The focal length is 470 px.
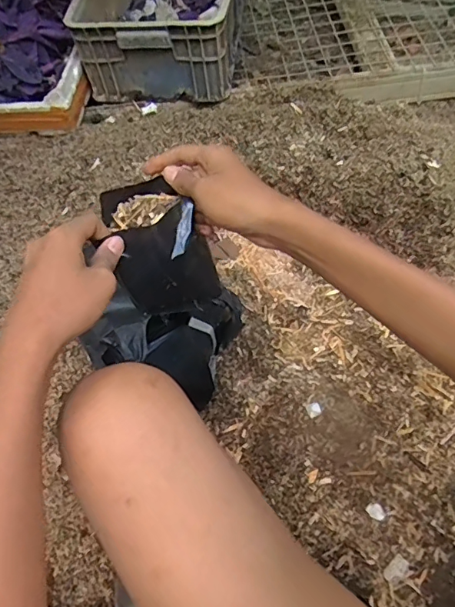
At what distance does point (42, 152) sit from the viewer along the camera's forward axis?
37.59 inches

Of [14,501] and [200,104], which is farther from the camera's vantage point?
[200,104]

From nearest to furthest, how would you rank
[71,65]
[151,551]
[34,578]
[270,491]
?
[34,578]
[151,551]
[270,491]
[71,65]

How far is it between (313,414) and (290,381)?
0.204ft

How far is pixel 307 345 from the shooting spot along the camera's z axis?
0.766 metres

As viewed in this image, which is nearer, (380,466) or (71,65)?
(380,466)

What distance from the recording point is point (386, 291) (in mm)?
328

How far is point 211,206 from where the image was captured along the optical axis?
0.375 meters

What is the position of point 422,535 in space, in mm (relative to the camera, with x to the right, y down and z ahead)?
(266, 316, 644)

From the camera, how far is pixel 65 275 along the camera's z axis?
0.327 meters

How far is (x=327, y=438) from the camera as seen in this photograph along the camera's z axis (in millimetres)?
638

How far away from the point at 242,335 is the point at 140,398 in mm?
435

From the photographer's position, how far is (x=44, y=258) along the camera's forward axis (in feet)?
1.091

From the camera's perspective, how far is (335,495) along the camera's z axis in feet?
2.119

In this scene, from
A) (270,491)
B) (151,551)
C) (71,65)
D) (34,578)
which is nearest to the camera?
(34,578)

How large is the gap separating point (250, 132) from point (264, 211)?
644mm

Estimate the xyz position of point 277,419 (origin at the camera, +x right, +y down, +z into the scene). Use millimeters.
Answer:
(69, 158, 645)

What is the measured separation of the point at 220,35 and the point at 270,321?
24.95 inches

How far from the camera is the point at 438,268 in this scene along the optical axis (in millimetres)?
779

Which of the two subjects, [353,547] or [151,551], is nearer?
[151,551]

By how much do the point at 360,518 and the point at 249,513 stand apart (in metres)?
0.394

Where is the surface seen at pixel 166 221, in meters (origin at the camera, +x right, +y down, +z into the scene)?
(-0.050, -0.067, 0.393)

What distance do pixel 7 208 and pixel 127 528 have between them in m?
0.704
